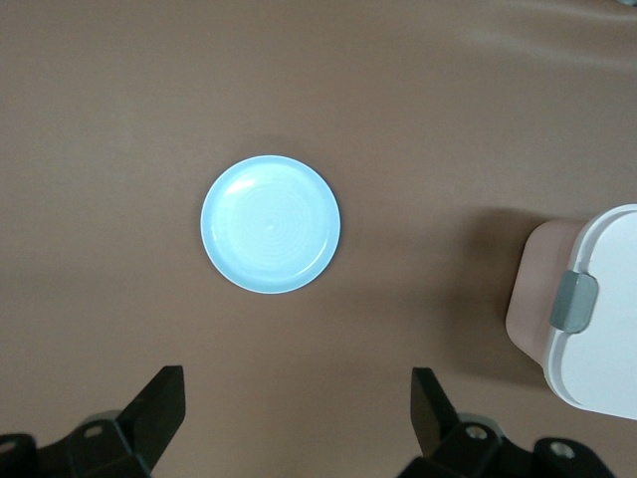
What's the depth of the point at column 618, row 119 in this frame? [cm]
approximately 55.3 centimetres

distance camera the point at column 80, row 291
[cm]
approximately 52.8 centimetres

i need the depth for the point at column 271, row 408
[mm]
approximately 567 millimetres

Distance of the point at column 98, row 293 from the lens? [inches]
approximately 20.9 inches

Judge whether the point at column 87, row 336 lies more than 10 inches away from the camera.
yes

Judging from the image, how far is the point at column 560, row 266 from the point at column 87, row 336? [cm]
approximately 62.6 centimetres

